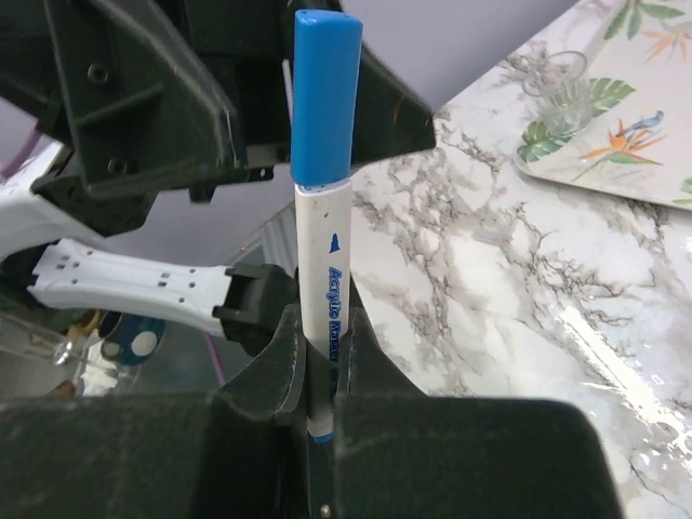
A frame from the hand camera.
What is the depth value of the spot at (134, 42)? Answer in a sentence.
The camera is separated from the spot at (134, 42) by 4.4 inches.
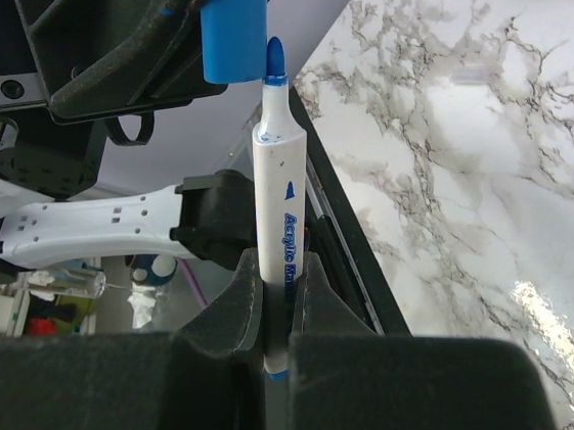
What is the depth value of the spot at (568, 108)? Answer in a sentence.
The camera is separated from the spot at (568, 108) by 10.5 inches.
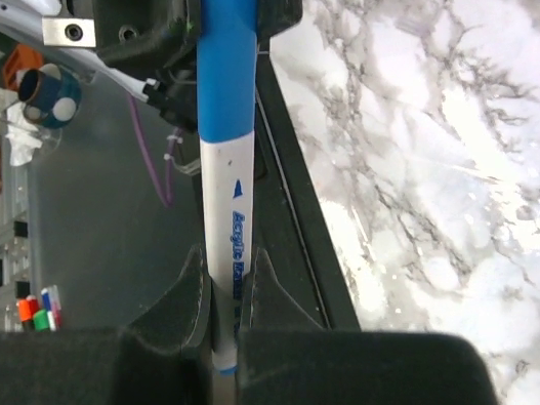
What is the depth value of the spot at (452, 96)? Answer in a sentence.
The camera is separated from the spot at (452, 96) by 16.7 inches.
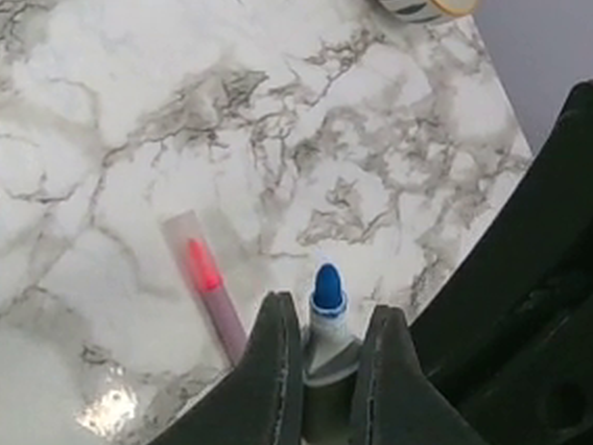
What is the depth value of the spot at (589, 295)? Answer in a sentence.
The camera is separated from the spot at (589, 295) by 6.1 inches.
